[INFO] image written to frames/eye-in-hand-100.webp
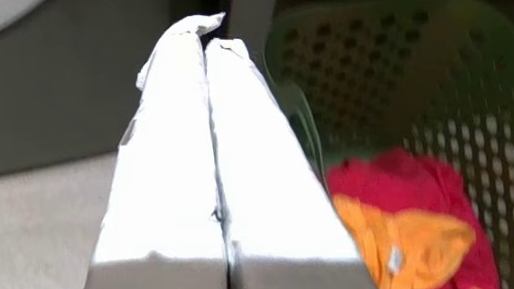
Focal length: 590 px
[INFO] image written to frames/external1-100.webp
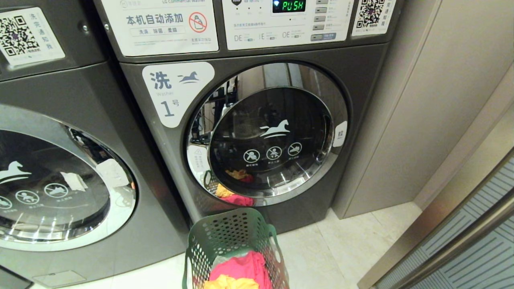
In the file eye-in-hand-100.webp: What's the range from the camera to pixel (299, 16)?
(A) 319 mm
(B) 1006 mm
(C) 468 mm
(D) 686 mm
D
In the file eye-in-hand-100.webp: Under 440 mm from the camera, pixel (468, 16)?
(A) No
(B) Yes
A
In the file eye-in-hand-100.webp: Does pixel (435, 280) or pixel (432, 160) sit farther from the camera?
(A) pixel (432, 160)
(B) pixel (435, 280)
A
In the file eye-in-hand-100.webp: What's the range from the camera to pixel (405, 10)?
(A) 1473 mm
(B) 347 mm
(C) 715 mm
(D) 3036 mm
C
